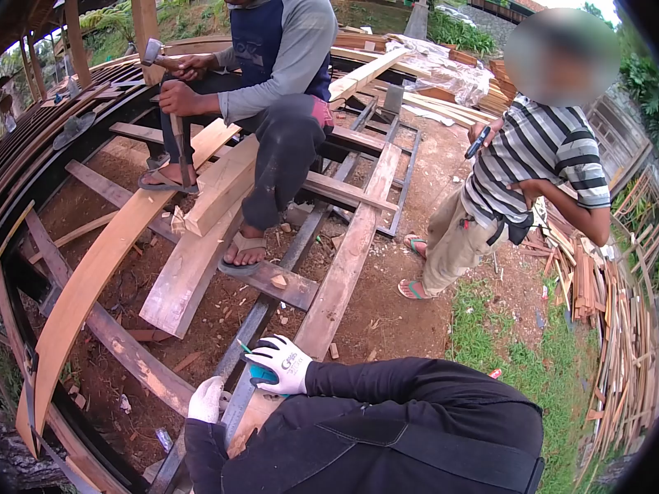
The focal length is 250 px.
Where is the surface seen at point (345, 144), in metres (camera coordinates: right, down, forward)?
(0.092, -0.553, 1.293)

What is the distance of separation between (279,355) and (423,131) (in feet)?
10.513

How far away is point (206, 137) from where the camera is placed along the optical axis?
1.075 metres

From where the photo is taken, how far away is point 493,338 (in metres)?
1.470

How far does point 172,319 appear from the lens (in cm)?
51.5

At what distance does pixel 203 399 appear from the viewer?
1.327 ft

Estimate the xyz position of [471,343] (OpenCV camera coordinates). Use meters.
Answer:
(0.971, 0.654, 1.428)

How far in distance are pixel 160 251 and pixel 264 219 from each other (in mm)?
1386

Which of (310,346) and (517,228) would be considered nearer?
(310,346)

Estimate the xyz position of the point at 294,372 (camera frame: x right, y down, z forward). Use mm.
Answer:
(-64, 242, 442)

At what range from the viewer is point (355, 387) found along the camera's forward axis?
1.341ft

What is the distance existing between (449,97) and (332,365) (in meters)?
5.201

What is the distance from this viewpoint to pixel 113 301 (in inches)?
51.82

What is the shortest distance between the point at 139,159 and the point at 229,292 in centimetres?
229.2

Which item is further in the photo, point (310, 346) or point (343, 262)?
point (343, 262)

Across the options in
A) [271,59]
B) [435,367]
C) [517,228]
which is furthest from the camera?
[517,228]

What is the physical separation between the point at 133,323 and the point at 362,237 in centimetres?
156.1

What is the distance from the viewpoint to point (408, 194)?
83.13 inches

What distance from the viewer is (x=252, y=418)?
0.414 meters

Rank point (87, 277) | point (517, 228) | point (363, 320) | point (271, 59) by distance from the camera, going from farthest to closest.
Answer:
point (363, 320) → point (517, 228) → point (87, 277) → point (271, 59)

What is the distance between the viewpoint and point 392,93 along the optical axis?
2.582m

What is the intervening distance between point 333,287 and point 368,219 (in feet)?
1.002

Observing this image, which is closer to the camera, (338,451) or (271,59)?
(338,451)
